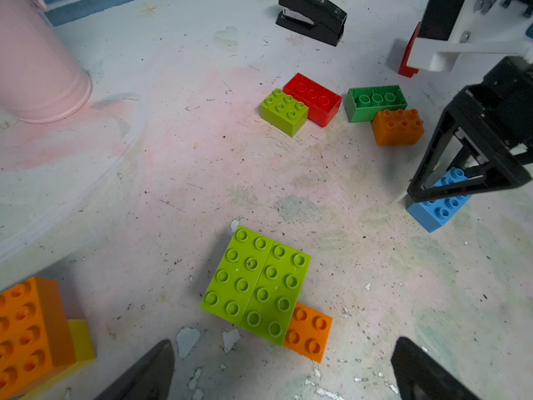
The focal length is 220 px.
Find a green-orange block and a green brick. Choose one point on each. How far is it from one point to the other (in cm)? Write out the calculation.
Green-orange block: pixel (225, 300), depth ≈ 16.0 cm
Green brick: pixel (380, 97), depth ≈ 26.3 cm
Offset across the image ≈ 24.2 cm
Depth offset = 26.3 − 16.0 = 10.3 cm
Straight-line distance = √(offset across the image² + depth offset²) = √(24.2² + 10.3²) = 26.3 cm
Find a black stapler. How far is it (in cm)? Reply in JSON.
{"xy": [316, 18], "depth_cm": 31.3}
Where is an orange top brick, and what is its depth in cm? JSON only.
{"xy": [398, 127], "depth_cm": 24.8}
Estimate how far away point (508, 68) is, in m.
0.130
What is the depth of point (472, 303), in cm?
20.2
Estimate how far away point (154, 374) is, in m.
0.077
